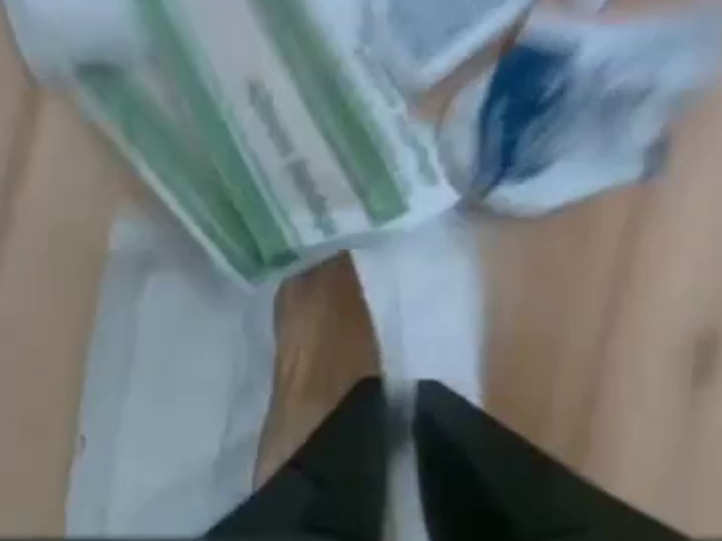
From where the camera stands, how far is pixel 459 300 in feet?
0.423

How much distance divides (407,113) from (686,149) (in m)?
0.063

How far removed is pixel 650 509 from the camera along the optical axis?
139mm

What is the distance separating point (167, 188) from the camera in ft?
0.371

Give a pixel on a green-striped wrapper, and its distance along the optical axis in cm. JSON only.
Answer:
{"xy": [268, 119], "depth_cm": 11.5}

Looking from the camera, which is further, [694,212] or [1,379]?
[694,212]

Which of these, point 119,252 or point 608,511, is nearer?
point 608,511

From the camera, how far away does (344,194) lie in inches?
4.58

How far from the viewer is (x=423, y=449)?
94mm

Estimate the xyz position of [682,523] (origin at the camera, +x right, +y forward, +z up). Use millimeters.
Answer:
(69, 141, -55)

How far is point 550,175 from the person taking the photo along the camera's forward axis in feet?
0.435

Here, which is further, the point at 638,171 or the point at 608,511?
the point at 638,171

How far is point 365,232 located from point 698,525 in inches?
3.88

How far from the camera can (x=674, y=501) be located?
0.140m

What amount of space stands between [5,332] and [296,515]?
7.9 centimetres

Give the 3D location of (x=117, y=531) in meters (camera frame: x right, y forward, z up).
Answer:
(-0.045, 0.116, -0.048)

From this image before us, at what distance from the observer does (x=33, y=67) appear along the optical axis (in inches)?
4.48

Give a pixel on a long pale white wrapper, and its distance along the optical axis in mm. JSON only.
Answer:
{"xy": [419, 320], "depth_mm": 126}

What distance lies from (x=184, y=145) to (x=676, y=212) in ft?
0.334
